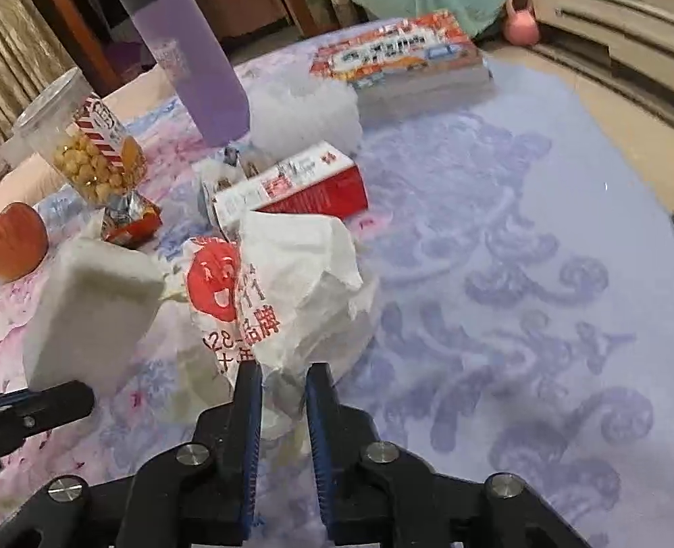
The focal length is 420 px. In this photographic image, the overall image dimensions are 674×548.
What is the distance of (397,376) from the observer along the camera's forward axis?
0.518ft

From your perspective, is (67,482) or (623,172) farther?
(623,172)

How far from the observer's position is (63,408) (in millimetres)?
153

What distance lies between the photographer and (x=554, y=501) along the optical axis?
10.5 centimetres

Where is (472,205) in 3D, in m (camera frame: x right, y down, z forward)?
(0.072, -0.035, 0.209)

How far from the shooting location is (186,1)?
0.995 ft

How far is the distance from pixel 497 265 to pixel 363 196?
0.094 m

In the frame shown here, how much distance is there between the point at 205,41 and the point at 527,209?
316mm

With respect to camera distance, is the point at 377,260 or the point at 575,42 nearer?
the point at 377,260

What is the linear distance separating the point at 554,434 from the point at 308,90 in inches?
9.76

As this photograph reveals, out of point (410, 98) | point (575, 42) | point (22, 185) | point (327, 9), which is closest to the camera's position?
point (410, 98)

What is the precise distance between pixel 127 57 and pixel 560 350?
11.631 feet

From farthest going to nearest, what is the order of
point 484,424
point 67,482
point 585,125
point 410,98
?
point 410,98 → point 585,125 → point 484,424 → point 67,482

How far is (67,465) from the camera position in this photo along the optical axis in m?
0.173

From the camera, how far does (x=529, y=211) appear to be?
189 millimetres

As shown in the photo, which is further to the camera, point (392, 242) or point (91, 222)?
point (91, 222)

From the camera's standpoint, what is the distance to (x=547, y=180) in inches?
7.89

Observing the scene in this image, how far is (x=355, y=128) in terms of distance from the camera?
282 millimetres

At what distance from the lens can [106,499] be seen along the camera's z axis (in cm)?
6.2

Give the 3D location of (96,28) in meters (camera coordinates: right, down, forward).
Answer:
(-1.854, -2.009, 2.499)

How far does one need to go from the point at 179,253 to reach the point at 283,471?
181 millimetres

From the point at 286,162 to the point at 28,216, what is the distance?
333 millimetres

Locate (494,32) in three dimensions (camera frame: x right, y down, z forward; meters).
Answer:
(0.730, -1.037, 1.514)
